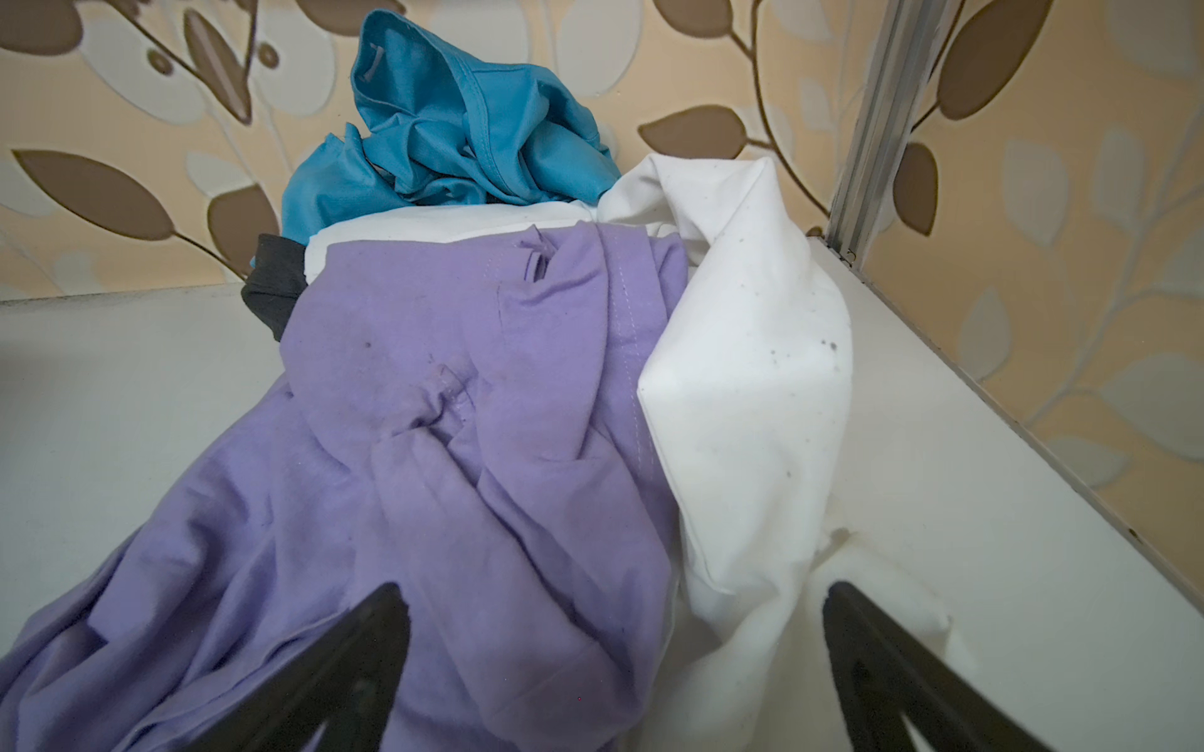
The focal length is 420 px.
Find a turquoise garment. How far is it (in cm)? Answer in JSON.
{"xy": [483, 131], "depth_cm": 28.7}
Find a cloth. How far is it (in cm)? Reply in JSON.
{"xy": [273, 288], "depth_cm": 26.4}
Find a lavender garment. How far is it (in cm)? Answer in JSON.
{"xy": [441, 458], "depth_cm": 15.4}
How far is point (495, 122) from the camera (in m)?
0.29
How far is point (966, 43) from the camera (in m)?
0.34
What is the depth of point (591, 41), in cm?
36.9
